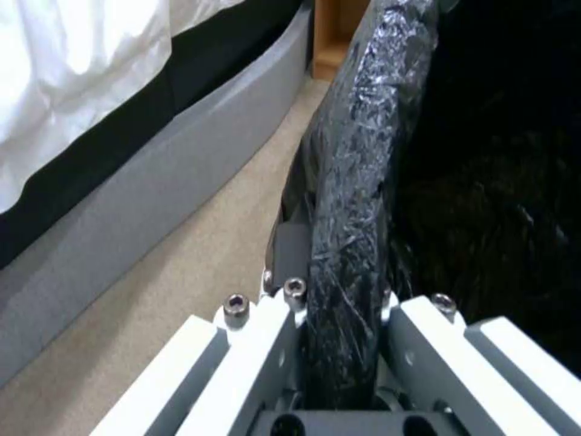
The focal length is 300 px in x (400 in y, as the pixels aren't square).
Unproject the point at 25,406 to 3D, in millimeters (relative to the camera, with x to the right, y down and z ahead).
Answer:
(-433, 232, 479)

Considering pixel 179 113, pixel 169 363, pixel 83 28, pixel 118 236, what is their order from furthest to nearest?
pixel 179 113
pixel 118 236
pixel 83 28
pixel 169 363

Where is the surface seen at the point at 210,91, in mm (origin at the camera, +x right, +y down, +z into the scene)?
(-199, -231, 728)

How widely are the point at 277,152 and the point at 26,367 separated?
669 mm

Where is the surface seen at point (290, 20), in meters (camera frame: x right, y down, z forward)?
(-0.002, -0.510, 1.027)

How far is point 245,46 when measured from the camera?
2.658ft

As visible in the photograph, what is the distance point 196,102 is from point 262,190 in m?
0.233

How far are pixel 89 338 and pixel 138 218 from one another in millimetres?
190

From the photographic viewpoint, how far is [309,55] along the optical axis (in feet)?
3.859

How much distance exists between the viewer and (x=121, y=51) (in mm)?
427

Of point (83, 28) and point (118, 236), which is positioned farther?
point (118, 236)

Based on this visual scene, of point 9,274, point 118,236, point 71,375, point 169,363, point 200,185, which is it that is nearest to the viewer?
point 169,363

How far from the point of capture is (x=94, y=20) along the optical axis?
385 millimetres

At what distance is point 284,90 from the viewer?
970mm

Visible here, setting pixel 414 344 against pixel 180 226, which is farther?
pixel 180 226

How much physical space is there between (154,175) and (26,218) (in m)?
0.231

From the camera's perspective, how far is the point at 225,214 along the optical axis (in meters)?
0.747

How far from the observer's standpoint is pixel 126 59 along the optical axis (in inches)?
17.43

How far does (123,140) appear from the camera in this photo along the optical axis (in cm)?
54.2

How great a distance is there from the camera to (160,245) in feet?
2.240

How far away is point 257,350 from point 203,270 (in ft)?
1.977

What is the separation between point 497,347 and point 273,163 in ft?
2.680

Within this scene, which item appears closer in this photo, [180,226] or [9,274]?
[9,274]
